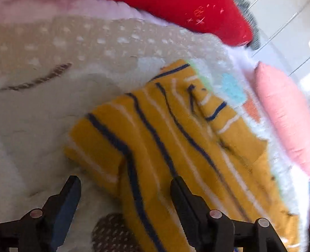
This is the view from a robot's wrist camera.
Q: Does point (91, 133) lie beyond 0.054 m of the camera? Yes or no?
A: yes
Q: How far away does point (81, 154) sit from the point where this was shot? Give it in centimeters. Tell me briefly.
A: Relative to the camera, point (81, 154) sits at a depth of 10.3 cm.
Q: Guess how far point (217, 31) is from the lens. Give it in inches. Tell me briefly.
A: Point (217, 31) has a depth from the camera of 18.7 in.
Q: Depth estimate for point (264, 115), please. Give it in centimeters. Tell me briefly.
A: The distance between the lens and point (264, 115) is 44.3 cm.
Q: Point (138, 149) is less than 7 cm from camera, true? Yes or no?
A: no
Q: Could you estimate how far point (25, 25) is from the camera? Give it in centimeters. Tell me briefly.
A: In camera coordinates, point (25, 25) has a depth of 14.1 cm.
